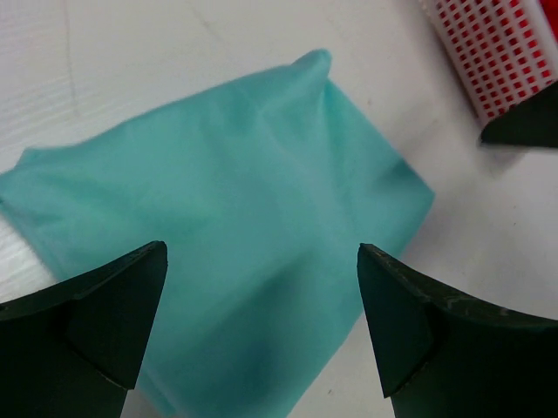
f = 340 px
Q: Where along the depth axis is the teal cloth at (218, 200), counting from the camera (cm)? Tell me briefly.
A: Somewhere near 23.1 cm.
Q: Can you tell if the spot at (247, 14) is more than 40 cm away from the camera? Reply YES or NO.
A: NO
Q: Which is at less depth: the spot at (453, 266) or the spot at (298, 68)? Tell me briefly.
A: The spot at (298, 68), it seems.
